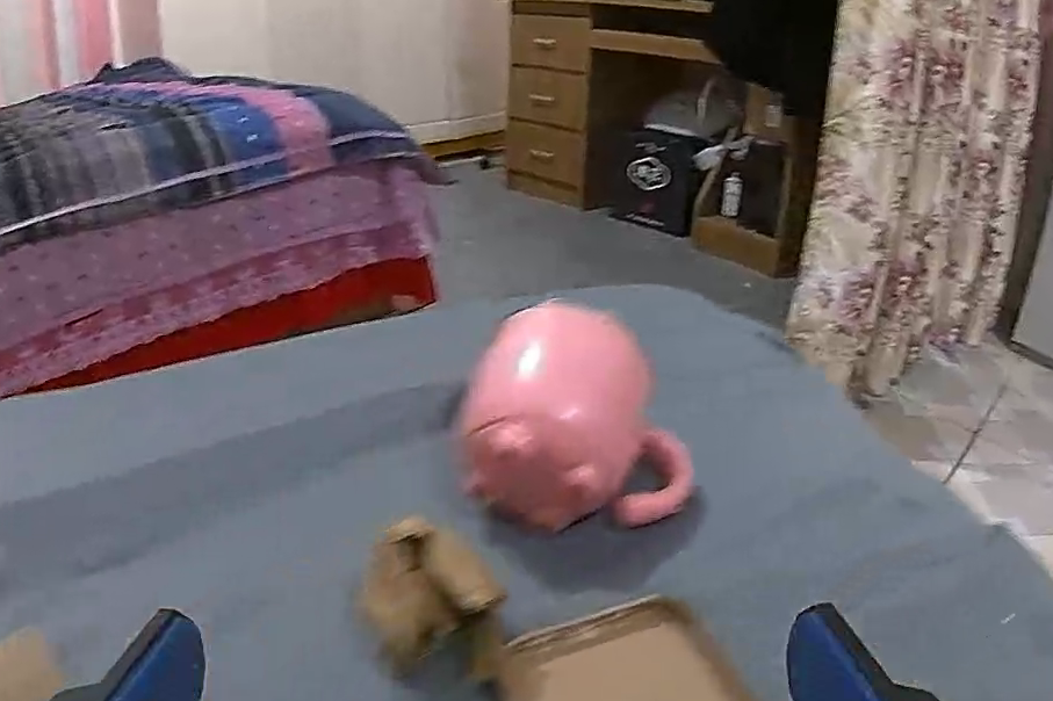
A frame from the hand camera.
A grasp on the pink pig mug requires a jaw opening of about 0.076 m.
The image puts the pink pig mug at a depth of 0.266 m.
